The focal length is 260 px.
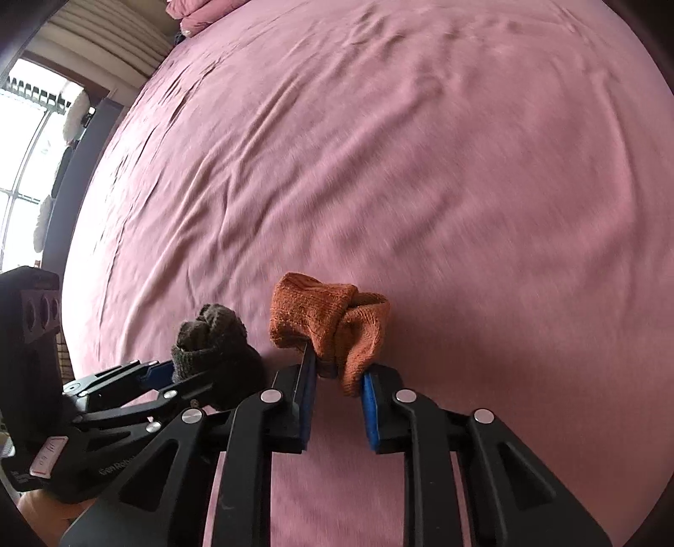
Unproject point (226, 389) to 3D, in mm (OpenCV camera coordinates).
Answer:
(-61, 59, 126)

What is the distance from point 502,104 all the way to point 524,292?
0.134 m

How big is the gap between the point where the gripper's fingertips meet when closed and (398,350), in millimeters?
35

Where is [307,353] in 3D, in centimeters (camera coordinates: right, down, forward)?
(-1.2, 2.9, 10.4)

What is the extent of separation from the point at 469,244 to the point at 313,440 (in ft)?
0.509

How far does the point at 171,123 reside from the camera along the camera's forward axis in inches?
13.16

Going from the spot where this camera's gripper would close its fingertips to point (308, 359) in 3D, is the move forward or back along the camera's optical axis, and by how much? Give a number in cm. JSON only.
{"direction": "back", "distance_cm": 2.8}

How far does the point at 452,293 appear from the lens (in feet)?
0.425

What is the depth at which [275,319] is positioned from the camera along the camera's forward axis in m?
0.119

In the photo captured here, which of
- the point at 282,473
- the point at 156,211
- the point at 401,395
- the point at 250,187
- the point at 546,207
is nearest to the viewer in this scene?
the point at 401,395

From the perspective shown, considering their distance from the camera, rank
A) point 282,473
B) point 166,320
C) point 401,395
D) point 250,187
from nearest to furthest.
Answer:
1. point 401,395
2. point 282,473
3. point 250,187
4. point 166,320

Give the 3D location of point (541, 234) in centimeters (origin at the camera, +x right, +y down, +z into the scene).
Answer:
(11.5, -2.7, 10.9)

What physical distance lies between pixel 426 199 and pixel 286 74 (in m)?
0.230

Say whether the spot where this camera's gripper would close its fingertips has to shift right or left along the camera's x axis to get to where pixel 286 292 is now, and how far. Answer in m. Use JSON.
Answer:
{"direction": "left", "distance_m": 0.024}

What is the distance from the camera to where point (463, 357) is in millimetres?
122

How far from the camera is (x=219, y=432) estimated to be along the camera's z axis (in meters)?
0.065

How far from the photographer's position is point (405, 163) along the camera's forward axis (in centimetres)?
14.9

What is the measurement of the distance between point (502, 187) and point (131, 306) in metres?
0.413

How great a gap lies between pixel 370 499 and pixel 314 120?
290 millimetres

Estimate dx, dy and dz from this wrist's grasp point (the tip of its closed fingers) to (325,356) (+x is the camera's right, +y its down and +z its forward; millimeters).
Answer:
(-5, -6, -23)

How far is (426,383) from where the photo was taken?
0.128 meters

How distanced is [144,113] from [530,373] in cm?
101.1

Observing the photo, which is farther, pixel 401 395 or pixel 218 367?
pixel 218 367

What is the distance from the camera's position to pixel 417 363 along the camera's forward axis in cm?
13.2

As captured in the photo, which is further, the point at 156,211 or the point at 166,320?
the point at 156,211

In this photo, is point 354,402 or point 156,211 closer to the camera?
point 354,402

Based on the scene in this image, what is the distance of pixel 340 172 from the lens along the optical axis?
0.167 meters
